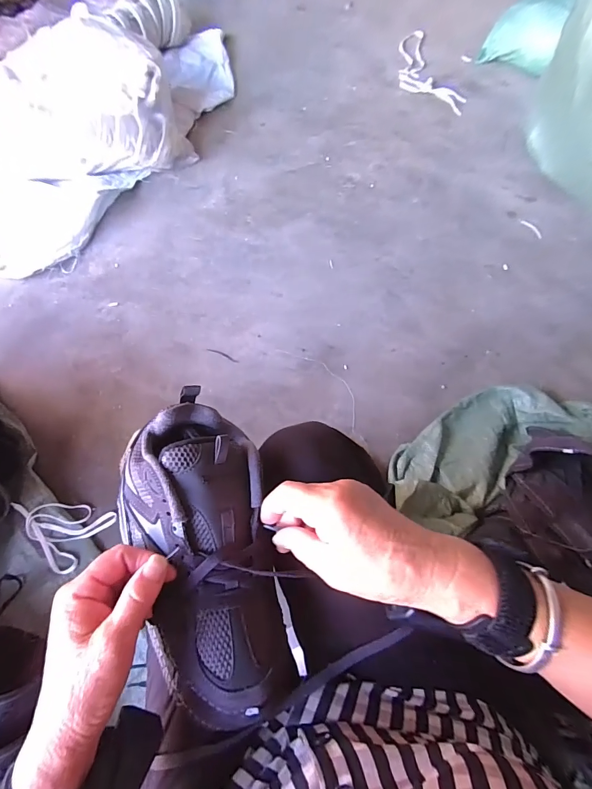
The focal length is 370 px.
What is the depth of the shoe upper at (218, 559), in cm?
29.9
